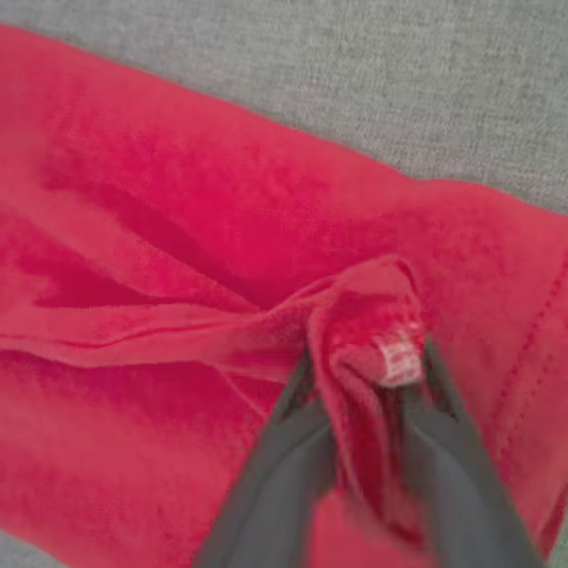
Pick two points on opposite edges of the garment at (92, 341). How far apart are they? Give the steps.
Real span ≈ 12.5 cm
Edge pixels: (26, 539), (178, 87)
Apparent span = sqrt((178 - 26)^2 + (539 - 87)^2) = 477 px
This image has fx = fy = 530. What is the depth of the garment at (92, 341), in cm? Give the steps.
Depth = focal length * real span / apparent span = 530 * 12.5 / 477 = 13.9 cm
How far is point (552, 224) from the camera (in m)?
0.11
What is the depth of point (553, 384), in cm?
10.3
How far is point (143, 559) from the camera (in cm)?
13.1
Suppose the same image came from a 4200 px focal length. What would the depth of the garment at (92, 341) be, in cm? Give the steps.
Depth = focal length * real span / apparent span = 4200 * 12.5 / 477 = 110.1 cm
